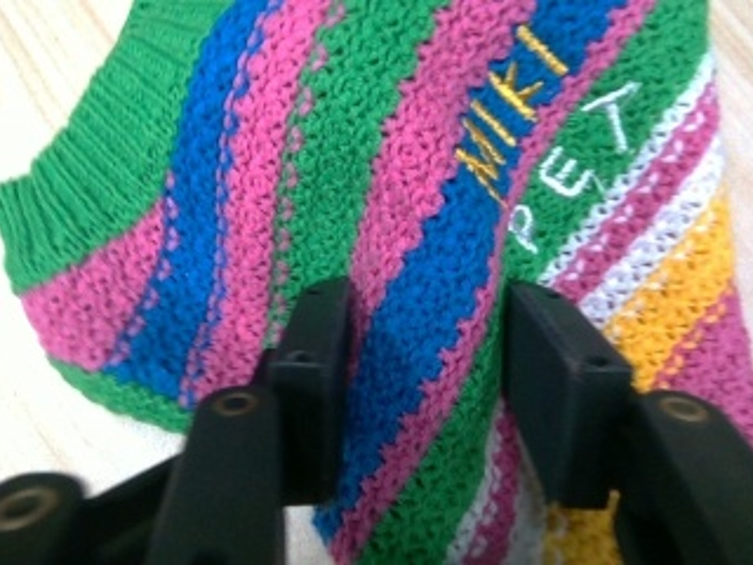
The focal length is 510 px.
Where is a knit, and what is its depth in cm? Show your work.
Position in the image: (436, 147)
Endpoints: (12, 281), (732, 281)
Apparent span = 732 - 12 = 720 px
True span ≈ 13.6 cm
Depth = focal length * true span / apparent span = 510 * 13.6 / 720 = 9.6 cm
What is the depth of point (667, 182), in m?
0.093
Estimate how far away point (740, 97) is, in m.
0.118
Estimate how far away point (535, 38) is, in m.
0.093
